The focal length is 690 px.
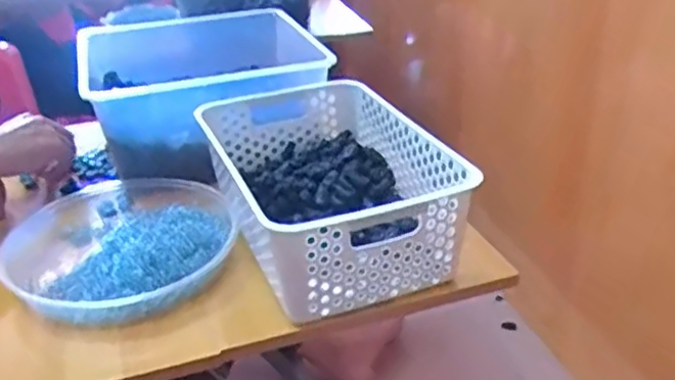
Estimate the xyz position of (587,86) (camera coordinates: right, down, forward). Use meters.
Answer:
(0.370, -0.154, 1.019)

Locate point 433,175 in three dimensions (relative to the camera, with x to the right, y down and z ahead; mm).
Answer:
(96, -15, 690)

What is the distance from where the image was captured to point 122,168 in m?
0.80

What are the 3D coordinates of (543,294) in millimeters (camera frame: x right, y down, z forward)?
(372, 189, 1244)

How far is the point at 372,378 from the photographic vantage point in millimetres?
1272

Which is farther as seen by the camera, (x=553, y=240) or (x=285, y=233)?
(x=553, y=240)

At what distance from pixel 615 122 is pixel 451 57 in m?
0.61

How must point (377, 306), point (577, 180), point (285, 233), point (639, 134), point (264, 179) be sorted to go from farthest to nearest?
1. point (577, 180)
2. point (639, 134)
3. point (264, 179)
4. point (377, 306)
5. point (285, 233)

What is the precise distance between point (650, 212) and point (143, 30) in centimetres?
79.3

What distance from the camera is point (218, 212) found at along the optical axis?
0.74 m

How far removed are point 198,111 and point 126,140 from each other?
0.09 metres

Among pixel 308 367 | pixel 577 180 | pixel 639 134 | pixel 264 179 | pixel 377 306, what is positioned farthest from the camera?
pixel 308 367

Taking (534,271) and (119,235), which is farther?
(534,271)

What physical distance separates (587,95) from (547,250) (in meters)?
0.30

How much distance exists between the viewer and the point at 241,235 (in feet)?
2.26

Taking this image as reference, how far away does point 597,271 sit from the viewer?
1112 millimetres

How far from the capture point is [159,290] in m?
0.62

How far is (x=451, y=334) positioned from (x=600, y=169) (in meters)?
0.45

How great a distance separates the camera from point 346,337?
1.22m

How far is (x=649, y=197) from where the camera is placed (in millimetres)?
966

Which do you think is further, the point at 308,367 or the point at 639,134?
the point at 308,367

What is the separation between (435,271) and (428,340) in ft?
2.32

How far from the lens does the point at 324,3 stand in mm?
2266
